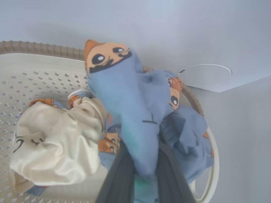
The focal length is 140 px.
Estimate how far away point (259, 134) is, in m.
0.425
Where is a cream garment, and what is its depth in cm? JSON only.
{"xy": [58, 147], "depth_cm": 15.5}
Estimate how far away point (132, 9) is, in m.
0.133
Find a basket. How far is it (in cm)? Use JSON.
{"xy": [2, 84], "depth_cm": 15.9}
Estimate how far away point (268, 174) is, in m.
0.400
